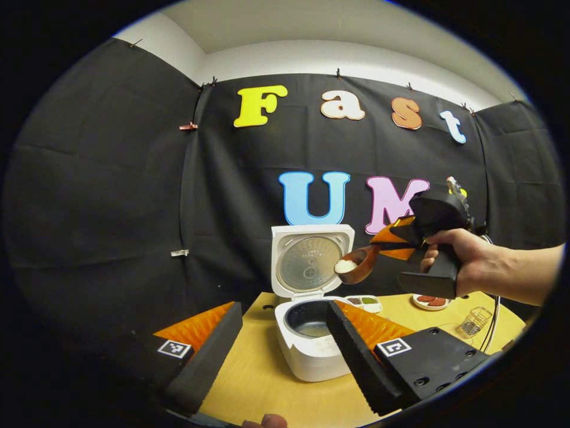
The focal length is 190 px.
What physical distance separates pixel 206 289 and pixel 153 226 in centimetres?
47.8

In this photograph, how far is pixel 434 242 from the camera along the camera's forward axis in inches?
8.07

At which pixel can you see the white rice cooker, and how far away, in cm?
(313,357), 25.5 cm

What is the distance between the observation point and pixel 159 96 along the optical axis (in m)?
0.608

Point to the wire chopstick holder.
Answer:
[472, 323]

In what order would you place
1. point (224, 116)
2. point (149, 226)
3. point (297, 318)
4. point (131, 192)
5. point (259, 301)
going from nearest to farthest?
point (297, 318)
point (131, 192)
point (149, 226)
point (259, 301)
point (224, 116)

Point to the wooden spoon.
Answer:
(352,265)

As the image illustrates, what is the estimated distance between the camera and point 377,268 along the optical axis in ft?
2.723

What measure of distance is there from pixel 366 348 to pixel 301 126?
987 millimetres

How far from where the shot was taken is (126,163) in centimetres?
52.7

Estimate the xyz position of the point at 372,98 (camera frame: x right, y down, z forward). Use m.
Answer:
(0.505, -0.747, 0.810)

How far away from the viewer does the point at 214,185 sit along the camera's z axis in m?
0.896

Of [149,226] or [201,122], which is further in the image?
[201,122]

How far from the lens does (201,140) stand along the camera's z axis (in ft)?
2.903

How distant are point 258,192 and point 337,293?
0.685 m

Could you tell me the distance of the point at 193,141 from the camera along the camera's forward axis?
0.876 metres

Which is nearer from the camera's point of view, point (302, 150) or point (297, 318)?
point (297, 318)

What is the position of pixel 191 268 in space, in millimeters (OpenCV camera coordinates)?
(-490, 327, 875)

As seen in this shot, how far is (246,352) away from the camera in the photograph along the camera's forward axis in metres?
0.407

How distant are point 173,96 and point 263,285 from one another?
49.33 inches
